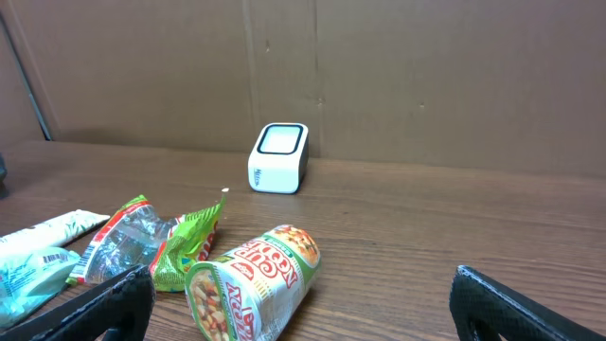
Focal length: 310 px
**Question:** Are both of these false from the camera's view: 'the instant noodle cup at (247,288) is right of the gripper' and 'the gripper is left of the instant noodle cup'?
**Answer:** yes

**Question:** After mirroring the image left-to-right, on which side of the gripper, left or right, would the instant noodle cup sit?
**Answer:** right

